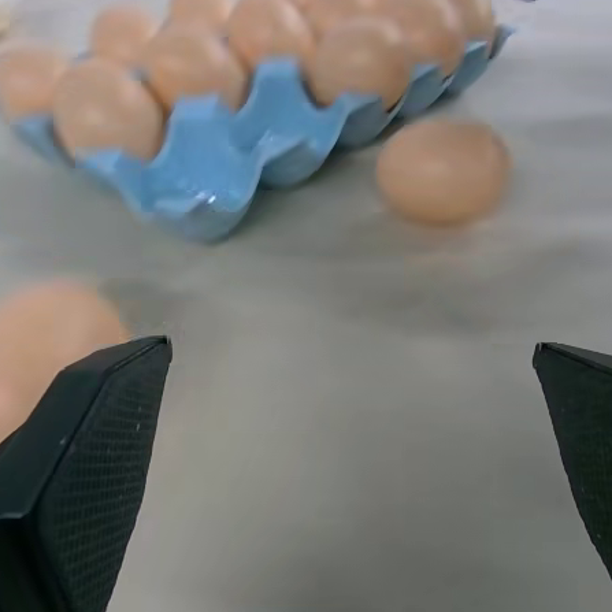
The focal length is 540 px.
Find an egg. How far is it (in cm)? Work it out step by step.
Pixel: (104, 108)
Edge pixels: (54, 105), (162, 113)
Apparent span = sqrt((162 - 54)^2 + (113 - 105)^2) = 108 px
True span: about 3.9 cm
Distance from the camera = focal length * true span / apparent span = 540 * 3.9 / 108 = 19.5 cm
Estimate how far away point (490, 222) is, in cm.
21.0
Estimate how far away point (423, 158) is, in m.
0.191
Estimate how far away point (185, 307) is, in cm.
18.3
